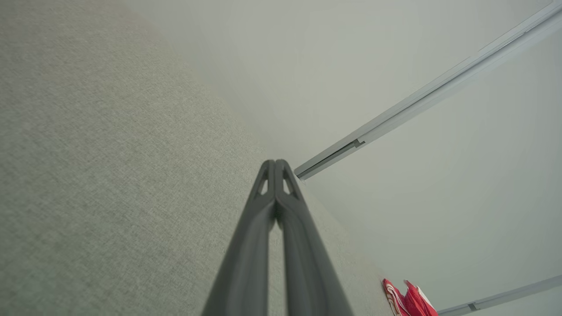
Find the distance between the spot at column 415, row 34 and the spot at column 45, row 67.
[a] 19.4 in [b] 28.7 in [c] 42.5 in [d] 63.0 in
b
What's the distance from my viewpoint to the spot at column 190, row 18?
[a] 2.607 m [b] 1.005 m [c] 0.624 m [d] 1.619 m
c
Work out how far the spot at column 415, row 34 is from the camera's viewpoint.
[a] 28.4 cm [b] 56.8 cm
b
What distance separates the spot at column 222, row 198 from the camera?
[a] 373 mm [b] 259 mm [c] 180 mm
b
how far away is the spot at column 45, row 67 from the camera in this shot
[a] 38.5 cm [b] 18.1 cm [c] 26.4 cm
b
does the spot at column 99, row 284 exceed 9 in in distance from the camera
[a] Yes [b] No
b
